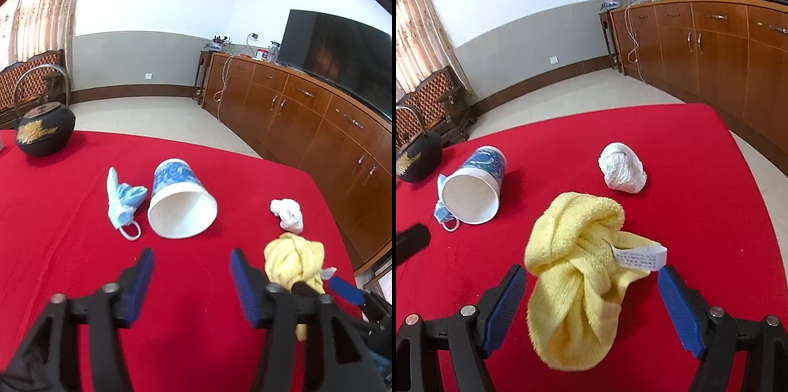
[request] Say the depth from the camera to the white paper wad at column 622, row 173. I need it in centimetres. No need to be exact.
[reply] 18cm
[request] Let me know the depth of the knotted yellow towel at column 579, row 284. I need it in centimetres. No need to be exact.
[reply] 11cm
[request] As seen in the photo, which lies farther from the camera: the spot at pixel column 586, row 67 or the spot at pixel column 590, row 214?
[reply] the spot at pixel column 586, row 67
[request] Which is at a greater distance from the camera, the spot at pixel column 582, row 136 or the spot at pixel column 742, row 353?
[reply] the spot at pixel column 582, row 136
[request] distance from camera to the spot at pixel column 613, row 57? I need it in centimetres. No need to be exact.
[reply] 210cm
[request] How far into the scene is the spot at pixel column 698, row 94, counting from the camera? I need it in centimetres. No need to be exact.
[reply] 109cm
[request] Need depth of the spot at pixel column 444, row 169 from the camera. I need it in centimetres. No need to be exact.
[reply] 37cm
